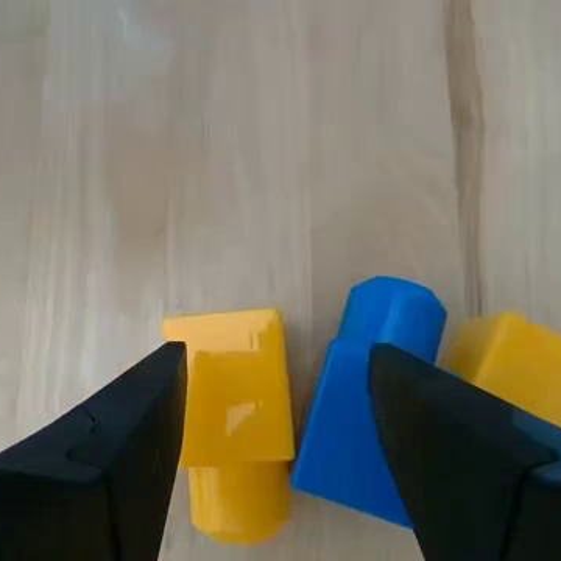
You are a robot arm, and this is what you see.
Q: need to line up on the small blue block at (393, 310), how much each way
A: Right: 0.031 metres, then up: 0.006 metres.
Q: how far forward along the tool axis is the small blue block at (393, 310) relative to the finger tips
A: Roughly 0.020 metres.
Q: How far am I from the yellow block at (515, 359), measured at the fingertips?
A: Roughly 0.059 metres.
